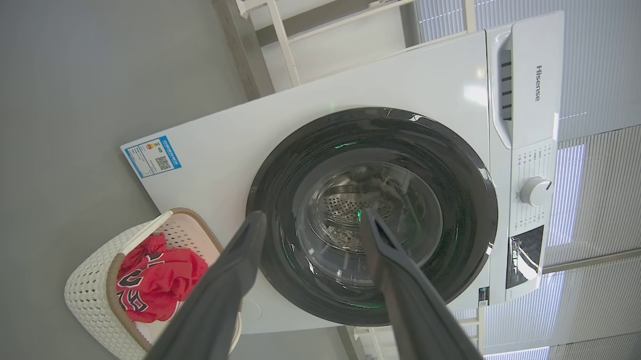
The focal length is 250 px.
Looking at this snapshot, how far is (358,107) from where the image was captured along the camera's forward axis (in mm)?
416

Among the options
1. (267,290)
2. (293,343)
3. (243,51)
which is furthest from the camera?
(293,343)

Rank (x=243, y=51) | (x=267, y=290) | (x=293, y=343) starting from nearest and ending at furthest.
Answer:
(x=267, y=290), (x=243, y=51), (x=293, y=343)

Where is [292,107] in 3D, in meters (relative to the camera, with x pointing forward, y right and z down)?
(0.431, -0.044, -0.111)

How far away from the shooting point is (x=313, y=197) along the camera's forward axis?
0.506m

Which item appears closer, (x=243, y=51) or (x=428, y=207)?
(x=428, y=207)

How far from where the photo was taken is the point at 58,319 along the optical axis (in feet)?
1.173

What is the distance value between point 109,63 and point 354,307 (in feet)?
2.501

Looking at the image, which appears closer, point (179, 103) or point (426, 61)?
point (426, 61)

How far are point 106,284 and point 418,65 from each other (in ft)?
1.757

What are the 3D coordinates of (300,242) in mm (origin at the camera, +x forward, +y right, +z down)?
(533, -36, 147)

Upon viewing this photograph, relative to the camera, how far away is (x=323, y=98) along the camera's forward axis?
1.376ft

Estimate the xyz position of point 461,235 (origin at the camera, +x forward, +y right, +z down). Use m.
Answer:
(0.460, 0.264, 0.116)

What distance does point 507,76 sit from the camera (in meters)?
0.373

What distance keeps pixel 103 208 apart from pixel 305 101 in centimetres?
42.7

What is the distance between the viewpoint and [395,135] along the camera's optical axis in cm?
40.5

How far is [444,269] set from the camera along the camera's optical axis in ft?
1.612

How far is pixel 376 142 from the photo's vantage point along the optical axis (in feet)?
1.383

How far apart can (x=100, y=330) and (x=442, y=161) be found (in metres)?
0.590

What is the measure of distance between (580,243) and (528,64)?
1499 millimetres

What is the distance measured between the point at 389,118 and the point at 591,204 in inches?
58.49

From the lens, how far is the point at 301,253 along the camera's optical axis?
53.6 centimetres

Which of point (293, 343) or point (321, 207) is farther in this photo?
point (293, 343)
